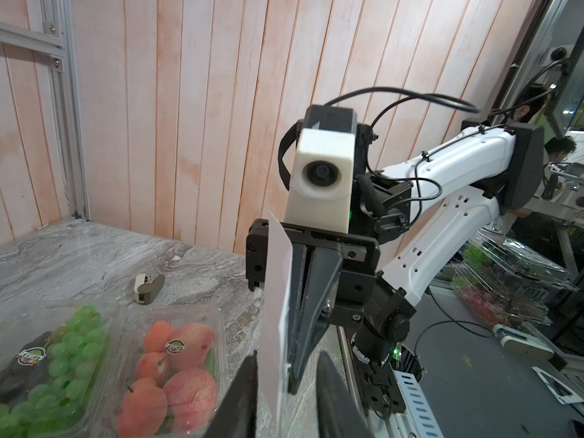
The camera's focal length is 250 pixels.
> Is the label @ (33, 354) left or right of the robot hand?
I'd say left.
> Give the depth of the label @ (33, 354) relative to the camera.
27.7 cm from the camera.
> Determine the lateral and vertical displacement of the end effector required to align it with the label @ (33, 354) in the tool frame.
It's 28.6 cm to the left and 16.1 cm down.
